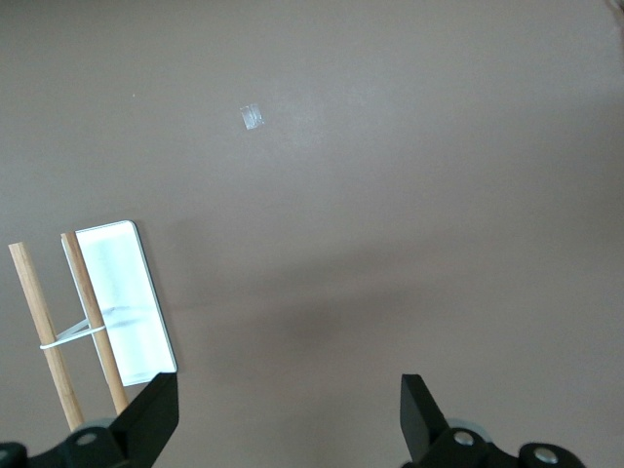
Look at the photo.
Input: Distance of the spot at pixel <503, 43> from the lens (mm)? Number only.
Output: 489
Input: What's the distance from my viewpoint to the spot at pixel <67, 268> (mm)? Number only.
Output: 543
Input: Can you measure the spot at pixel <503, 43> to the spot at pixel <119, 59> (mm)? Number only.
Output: 507
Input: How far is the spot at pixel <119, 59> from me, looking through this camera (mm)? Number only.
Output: 498
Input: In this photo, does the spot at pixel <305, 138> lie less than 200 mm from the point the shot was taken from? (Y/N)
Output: N
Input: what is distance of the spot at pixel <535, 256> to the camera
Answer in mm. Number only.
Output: 532
